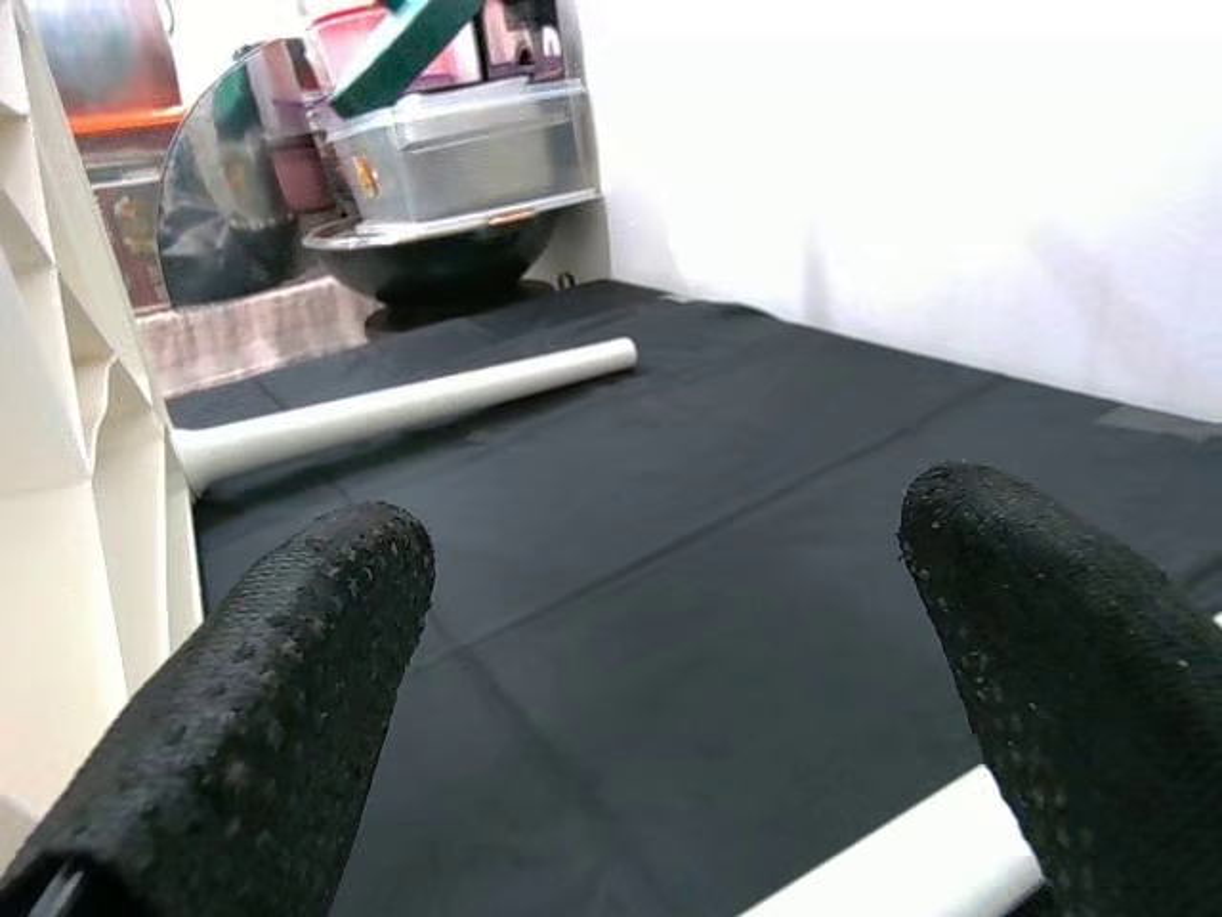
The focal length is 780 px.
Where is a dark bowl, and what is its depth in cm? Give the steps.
Location: (401, 268)
Endpoints: (326, 266), (538, 258)
Span in pixels = √((538 - 326)² + (266 - 258)²) = 212 px
True span ≈ 28.6 cm
Distance from the camera = focal length × true span / span in pixels = 780 × 28.6 / 212 = 105.2 cm
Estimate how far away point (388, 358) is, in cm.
82.6
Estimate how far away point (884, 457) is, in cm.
49.3
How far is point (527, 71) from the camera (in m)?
1.044
